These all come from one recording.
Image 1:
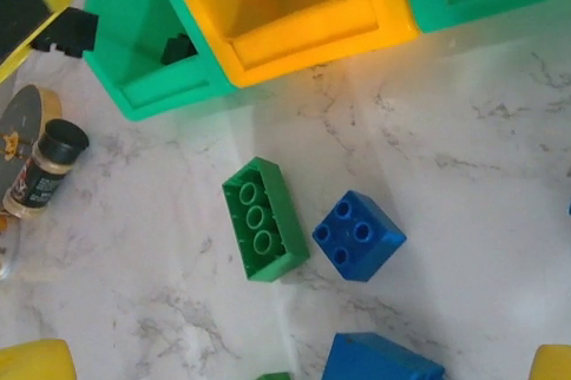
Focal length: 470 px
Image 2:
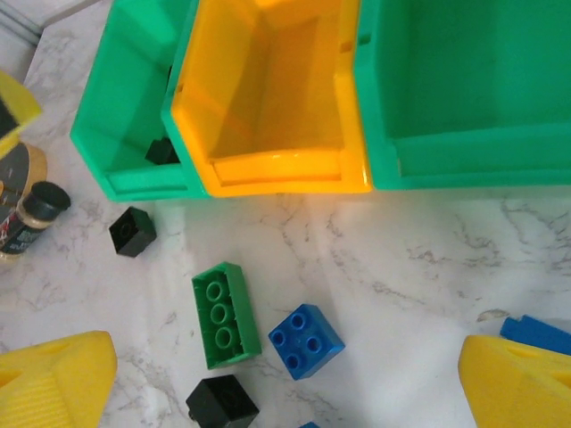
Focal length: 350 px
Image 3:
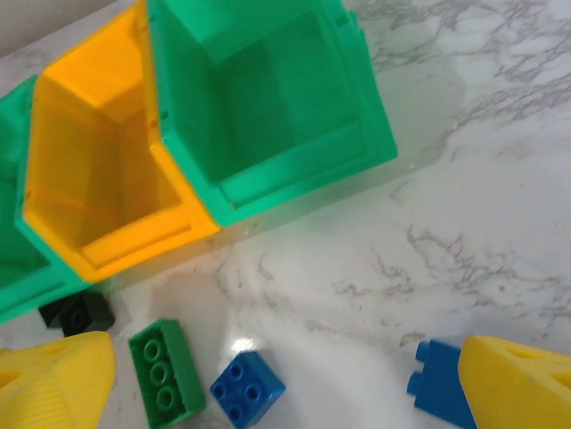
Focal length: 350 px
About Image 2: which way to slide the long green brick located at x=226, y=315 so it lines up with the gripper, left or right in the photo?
Right

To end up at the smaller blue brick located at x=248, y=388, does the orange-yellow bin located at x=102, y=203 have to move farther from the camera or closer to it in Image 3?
Closer

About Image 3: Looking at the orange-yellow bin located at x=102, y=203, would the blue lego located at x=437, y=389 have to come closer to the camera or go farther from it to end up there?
Farther

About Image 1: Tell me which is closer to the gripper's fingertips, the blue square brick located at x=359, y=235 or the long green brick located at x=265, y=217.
The blue square brick

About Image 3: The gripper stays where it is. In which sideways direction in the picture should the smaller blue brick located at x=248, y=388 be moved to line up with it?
Right

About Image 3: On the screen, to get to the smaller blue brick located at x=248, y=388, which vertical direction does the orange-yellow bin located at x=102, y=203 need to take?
Down

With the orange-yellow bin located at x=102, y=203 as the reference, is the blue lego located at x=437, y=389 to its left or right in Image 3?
Right

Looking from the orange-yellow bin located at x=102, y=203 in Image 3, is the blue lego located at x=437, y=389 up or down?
Down

